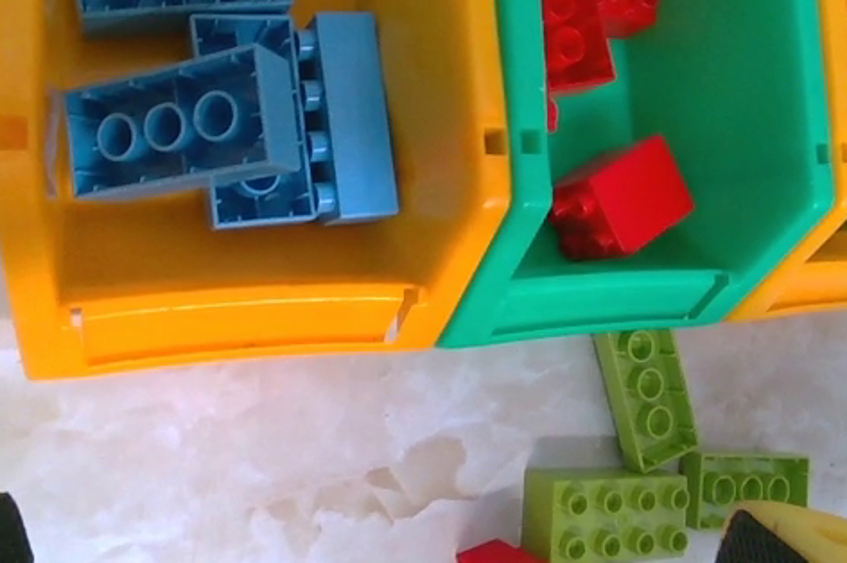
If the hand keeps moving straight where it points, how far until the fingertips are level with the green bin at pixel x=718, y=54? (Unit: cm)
For the fingertips to be even with the green bin at pixel x=718, y=54, the arm must advance 19.4 centimeters.
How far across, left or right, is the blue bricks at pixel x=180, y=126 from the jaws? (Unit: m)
Measured left/right from the fingertips, the blue bricks at pixel x=180, y=126 sits 0.052 meters left.
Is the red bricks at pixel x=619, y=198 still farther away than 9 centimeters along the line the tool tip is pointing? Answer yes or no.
Yes.
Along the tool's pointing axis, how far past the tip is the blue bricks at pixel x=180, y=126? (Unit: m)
Counting only the direction the gripper points, the blue bricks at pixel x=180, y=126 is ahead of the jaw tips by 0.124 meters.
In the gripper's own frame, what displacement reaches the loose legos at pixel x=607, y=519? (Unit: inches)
Using the gripper's own axes, the move from the fingertips to the loose legos at pixel x=607, y=519 is 3.5 inches right, 5.0 inches down and 5.0 inches forward.
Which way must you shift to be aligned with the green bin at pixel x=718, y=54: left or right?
To grasp the green bin at pixel x=718, y=54, the jaws have to slide right.
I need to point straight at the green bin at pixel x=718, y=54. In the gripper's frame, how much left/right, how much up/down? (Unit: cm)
In the gripper's own frame, pointing the fingers straight at the green bin at pixel x=718, y=54 calls for a shift of 12.6 centimeters right and 3.2 centimeters up.
